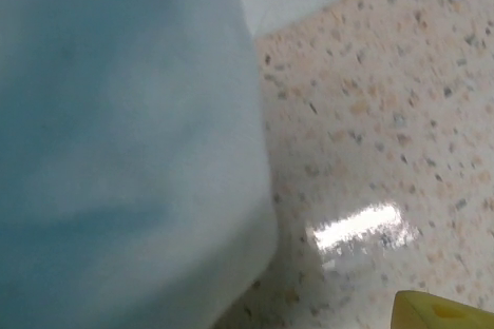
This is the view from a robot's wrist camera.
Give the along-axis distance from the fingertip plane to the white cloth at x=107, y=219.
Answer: 0.7 cm
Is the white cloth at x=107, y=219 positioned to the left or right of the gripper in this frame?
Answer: Left
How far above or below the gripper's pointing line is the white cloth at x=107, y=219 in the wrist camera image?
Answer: 2.0 cm up
